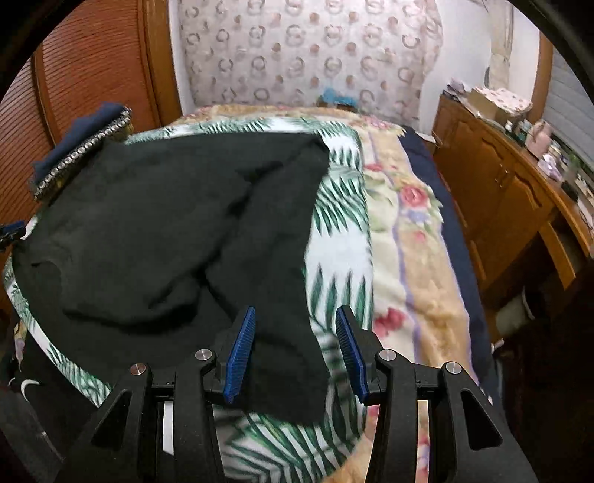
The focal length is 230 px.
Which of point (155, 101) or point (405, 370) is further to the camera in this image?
point (155, 101)

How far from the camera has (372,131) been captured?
3.539ft

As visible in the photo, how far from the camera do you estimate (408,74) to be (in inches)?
50.78

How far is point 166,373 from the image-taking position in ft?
0.218

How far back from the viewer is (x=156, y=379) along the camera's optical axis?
0.206 feet

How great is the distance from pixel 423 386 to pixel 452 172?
1753 millimetres

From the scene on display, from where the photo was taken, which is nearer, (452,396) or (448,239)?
(452,396)

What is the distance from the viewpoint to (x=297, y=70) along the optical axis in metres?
1.527

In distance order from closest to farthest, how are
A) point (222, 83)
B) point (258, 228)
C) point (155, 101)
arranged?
point (258, 228) < point (155, 101) < point (222, 83)

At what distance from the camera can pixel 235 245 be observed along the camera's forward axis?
0.671 feet

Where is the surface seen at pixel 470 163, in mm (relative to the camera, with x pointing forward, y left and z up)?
(1061, -1082, 561)

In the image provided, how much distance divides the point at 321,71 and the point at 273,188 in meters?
1.920

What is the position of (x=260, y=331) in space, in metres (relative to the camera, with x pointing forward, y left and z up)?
(0.158, 0.026, -0.055)

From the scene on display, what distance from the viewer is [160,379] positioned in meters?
0.063

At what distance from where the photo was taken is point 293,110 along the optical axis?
4.112ft

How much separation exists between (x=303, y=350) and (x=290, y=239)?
0.346 ft

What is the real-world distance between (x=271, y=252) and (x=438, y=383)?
168 mm
